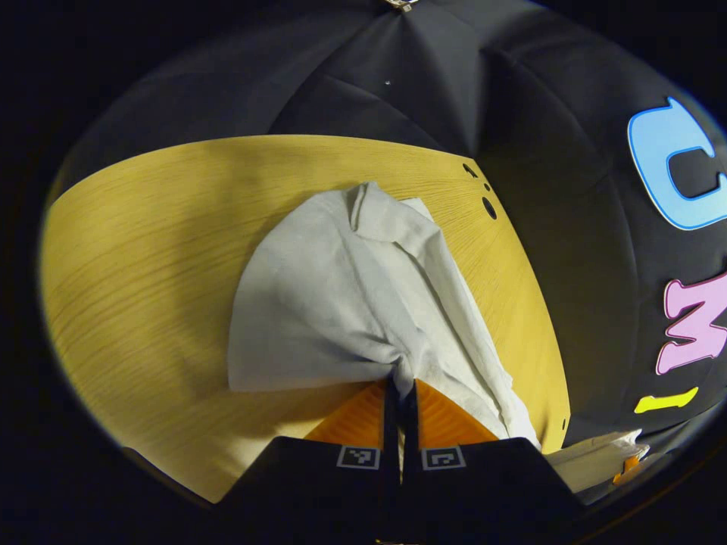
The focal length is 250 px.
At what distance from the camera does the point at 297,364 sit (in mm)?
111

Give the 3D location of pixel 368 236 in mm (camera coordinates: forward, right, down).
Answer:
(158, 3, -27)

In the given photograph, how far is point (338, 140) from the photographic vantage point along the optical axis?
198mm

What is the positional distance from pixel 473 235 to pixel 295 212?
0.262 m

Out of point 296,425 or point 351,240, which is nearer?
point 296,425

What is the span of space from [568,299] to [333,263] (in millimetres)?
619

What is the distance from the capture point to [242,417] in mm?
88

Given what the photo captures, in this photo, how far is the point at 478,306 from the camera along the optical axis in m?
0.254

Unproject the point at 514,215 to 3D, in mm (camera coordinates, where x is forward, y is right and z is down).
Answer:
(485, 357, -161)

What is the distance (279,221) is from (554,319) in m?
0.697

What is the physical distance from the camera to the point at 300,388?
0.358ft

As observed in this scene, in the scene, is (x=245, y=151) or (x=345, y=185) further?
(x=345, y=185)

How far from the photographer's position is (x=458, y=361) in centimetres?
18.0

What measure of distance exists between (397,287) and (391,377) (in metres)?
0.069

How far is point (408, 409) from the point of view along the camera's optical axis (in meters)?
0.093

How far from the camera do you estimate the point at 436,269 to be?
0.190 meters

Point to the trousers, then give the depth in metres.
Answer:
[341,295], 0.134 metres

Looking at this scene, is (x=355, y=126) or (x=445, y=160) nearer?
(x=445, y=160)
